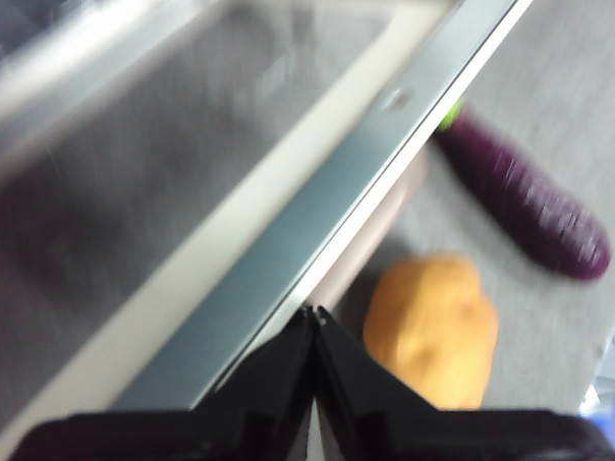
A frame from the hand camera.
Estimate the camera's range to the point at x=325, y=191.
[A] 0.140 m
[B] 0.306 m
[C] 0.029 m
[D] 0.064 m
A
I'd like to know which is nearer the camera: the point at x=599, y=250 or the point at x=388, y=5.
[A] the point at x=388, y=5
[B] the point at x=599, y=250
A
Distance, the point at x=412, y=438 to the point at x=388, y=5?
[A] 0.139 m
[B] 0.228 m
B
Tell me the distance between the point at x=325, y=191 and the point at x=467, y=50.
[A] 0.073 m
[B] 0.147 m
A
